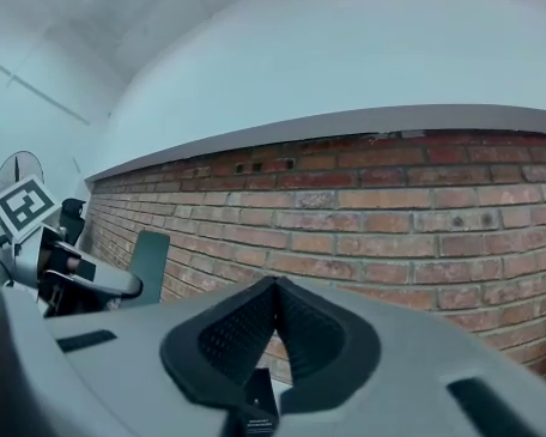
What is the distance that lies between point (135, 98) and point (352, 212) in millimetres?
1870

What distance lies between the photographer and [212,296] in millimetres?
87

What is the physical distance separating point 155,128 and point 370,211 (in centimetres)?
99.7

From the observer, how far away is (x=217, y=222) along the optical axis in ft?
2.027

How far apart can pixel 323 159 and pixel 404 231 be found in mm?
284

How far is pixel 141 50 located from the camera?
4.280 ft

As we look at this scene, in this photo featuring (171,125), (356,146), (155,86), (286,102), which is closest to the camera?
(286,102)

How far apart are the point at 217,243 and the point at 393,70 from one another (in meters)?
0.711

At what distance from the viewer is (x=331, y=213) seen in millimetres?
454

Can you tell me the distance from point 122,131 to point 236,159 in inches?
46.76

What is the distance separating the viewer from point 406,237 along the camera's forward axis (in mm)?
361

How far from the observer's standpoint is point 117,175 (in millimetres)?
1250

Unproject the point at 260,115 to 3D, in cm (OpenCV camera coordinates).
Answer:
(-3.5, -28.0, 44.1)

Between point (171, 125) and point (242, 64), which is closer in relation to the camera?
point (242, 64)

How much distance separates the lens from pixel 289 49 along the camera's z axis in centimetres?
45.1

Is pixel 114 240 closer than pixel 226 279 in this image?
No

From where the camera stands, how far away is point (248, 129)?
1.524 ft

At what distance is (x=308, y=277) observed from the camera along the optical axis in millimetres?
447

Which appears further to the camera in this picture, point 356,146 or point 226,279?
point 226,279

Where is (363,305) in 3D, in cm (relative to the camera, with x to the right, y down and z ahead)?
(4.2, 4.2, 7.7)

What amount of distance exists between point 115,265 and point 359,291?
129.7cm

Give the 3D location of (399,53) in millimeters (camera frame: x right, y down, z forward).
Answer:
(330, -410, 286)

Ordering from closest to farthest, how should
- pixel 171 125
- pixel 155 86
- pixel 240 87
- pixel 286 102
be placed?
pixel 286 102 < pixel 240 87 < pixel 171 125 < pixel 155 86
